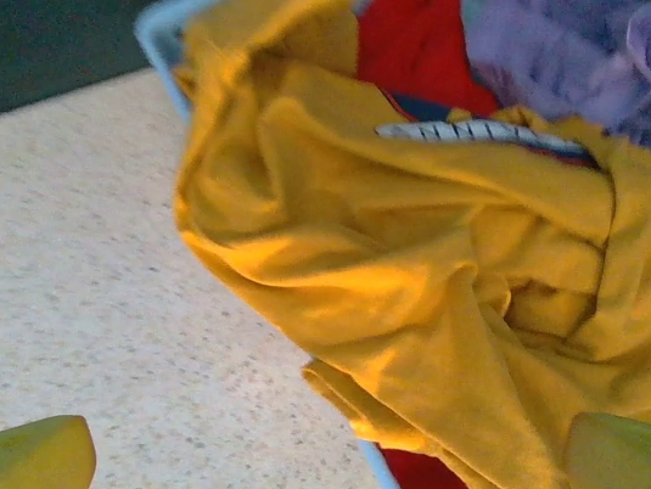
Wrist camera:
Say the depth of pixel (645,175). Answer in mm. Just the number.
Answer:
200
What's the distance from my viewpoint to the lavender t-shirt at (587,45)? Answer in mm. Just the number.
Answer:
283
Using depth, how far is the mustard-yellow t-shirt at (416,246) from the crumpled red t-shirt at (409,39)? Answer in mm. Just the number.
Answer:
192
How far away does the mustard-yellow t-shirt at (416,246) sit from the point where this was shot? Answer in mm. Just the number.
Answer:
200
